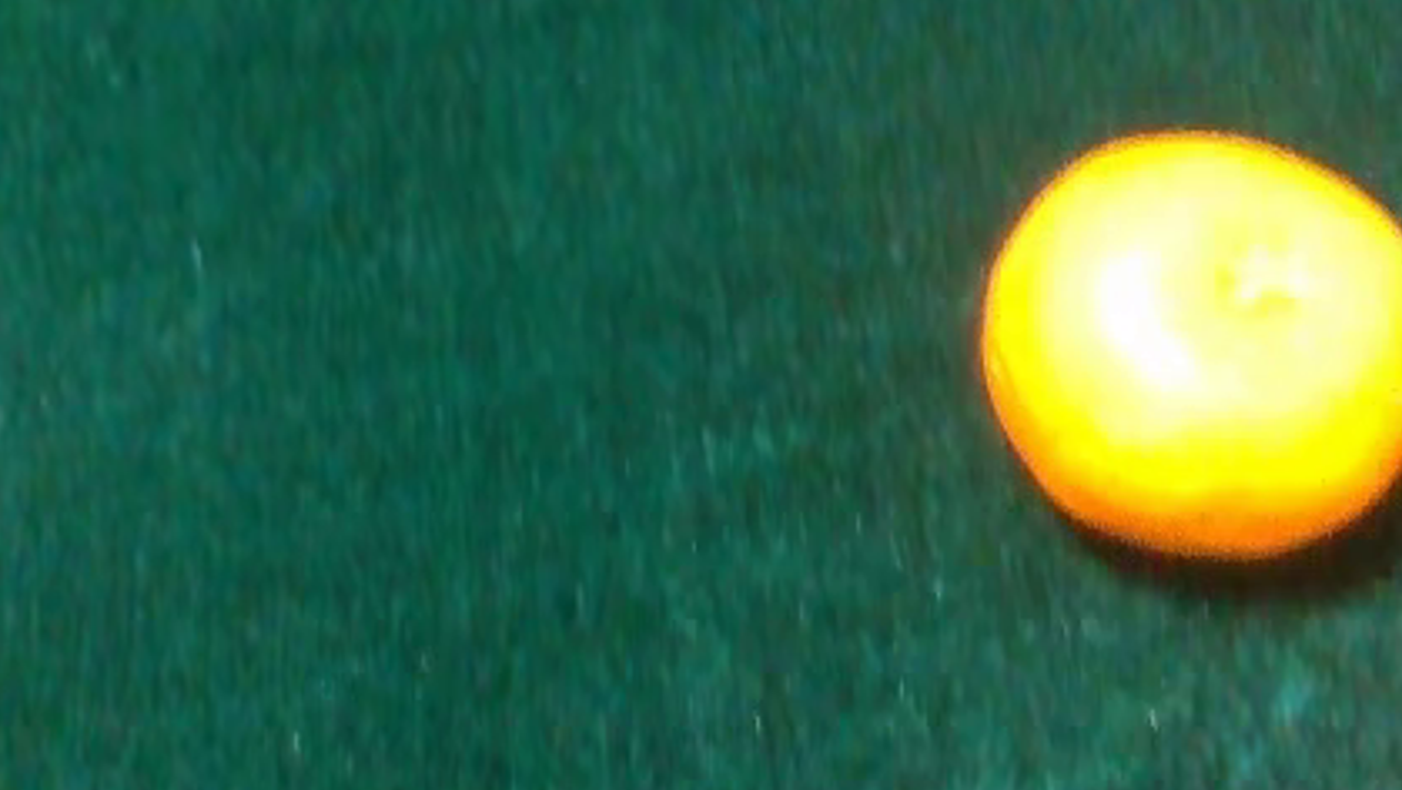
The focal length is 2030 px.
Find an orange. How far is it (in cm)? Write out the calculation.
Position in the image: (1212, 319)
Opposite edges: (1187, 553), (1233, 137)
Size in pixels = √((1233 − 1187)² + (553 − 137)²) = 419 px
Physical size ≈ 7.3 cm
Depth = focal length × physical size / size in pixels = 2030 × 7.3 / 419 = 35.4 cm
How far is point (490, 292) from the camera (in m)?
0.398
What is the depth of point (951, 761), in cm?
36.0
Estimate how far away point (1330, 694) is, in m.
0.364
